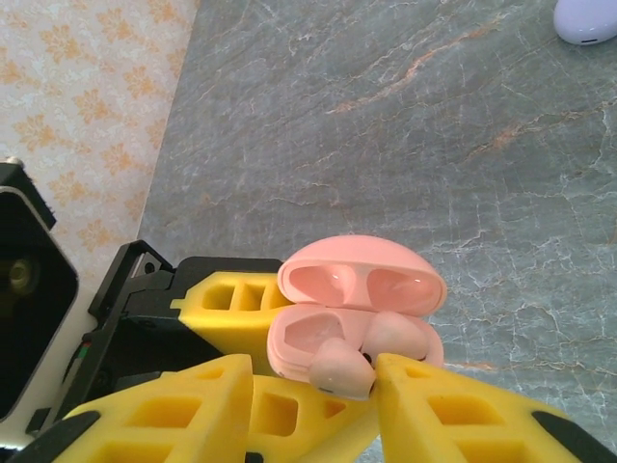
The glossy pink earbud at column 340, row 370 — how wide is it in reality?

1.6 cm.

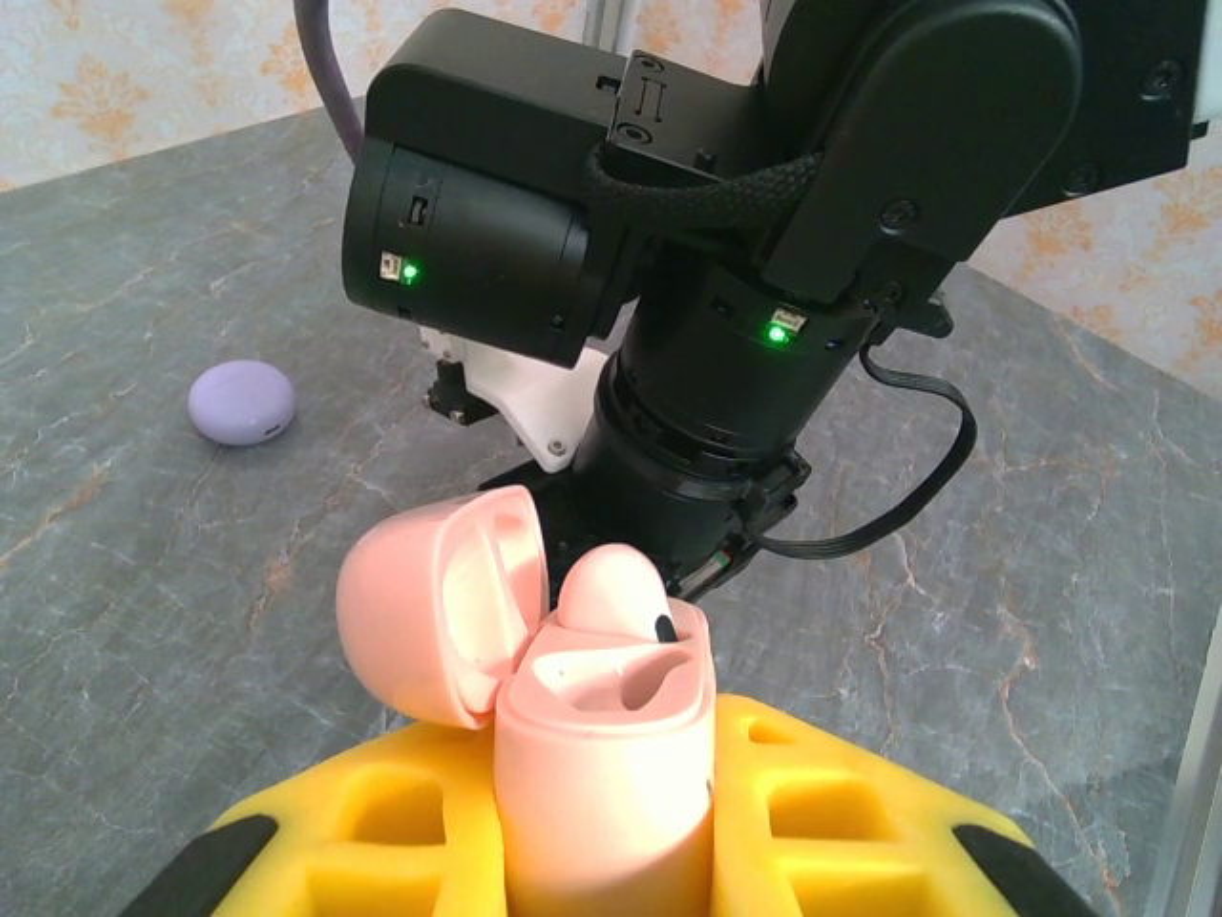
The seated earbud at column 611, row 583 — how wide is it in reality?

1.2 cm.

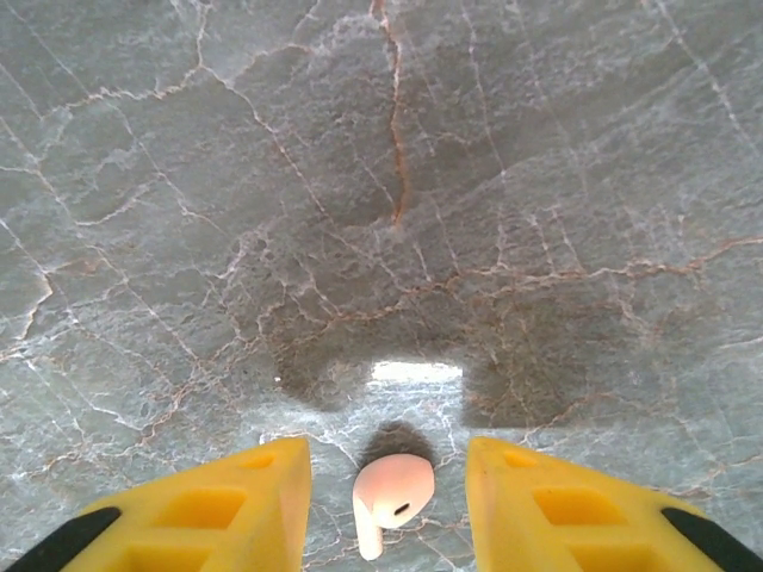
The loose earbud at column 391, row 486 — how wide is it in reality?
1) 4.2 cm
2) 2.5 cm
3) 1.5 cm

3

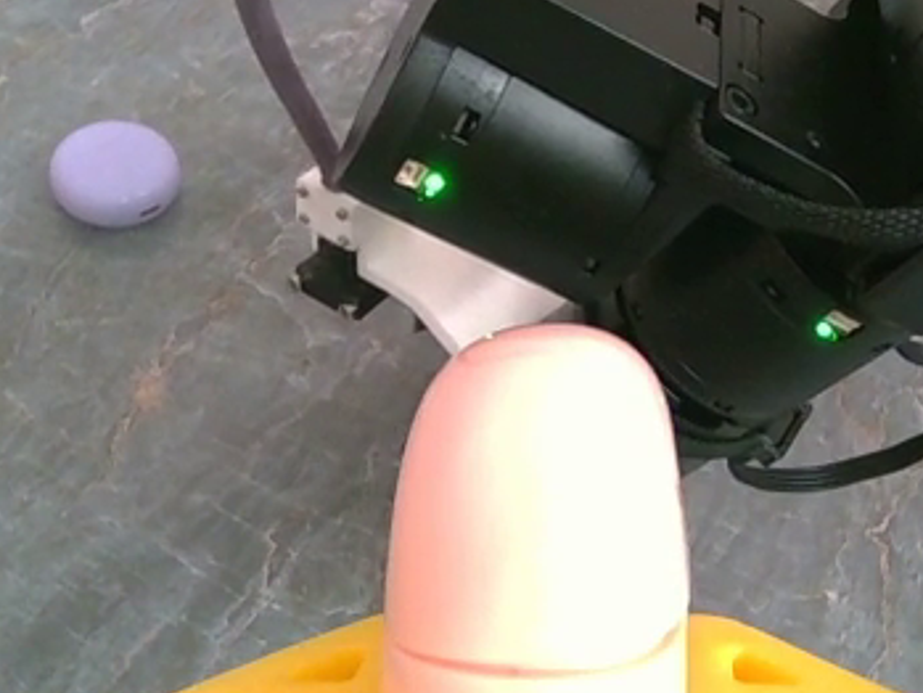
The small lilac round case at column 115, row 173 — how wide is it in reality?
1) 4.9 cm
2) 2.6 cm

1

